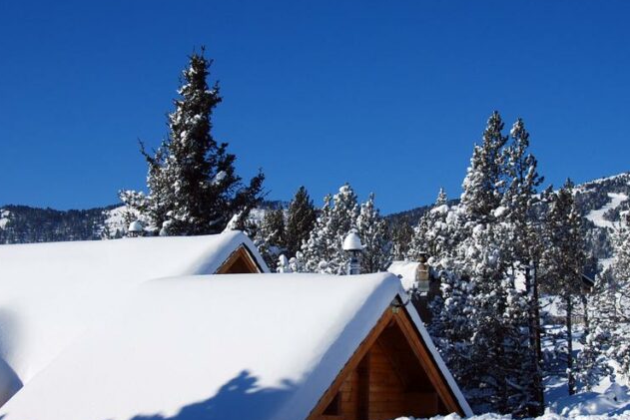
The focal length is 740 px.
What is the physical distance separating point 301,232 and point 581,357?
138 feet

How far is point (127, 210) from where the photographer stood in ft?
125

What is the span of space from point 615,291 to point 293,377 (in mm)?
31690

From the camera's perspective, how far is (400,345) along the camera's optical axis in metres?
12.6

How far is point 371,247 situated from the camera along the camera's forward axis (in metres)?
55.9

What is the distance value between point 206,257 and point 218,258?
11.1 inches

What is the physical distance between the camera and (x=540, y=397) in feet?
90.6

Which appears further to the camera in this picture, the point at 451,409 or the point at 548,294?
the point at 548,294

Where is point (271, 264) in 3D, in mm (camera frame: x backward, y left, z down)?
(-42884, 2524, 3196)

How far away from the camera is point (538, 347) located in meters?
28.0

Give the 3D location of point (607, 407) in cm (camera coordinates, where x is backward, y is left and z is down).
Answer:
(-1519, -621, 420)

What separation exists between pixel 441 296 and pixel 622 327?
1143 centimetres

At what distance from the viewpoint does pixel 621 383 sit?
1385 inches

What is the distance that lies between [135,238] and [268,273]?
19.7 feet

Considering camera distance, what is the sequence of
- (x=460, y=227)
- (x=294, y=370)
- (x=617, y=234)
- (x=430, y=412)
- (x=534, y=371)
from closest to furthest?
(x=294, y=370) < (x=430, y=412) < (x=534, y=371) < (x=460, y=227) < (x=617, y=234)

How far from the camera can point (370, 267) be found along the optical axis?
171ft

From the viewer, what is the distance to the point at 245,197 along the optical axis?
1469 inches

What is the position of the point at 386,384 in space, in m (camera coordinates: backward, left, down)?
(-12.70, -1.25, 3.04)

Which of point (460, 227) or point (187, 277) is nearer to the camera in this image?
point (187, 277)

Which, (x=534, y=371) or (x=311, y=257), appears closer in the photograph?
(x=534, y=371)

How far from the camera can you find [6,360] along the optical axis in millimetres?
14026

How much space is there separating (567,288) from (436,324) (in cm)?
1155

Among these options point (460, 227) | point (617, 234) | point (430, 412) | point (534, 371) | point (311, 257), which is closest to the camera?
point (430, 412)
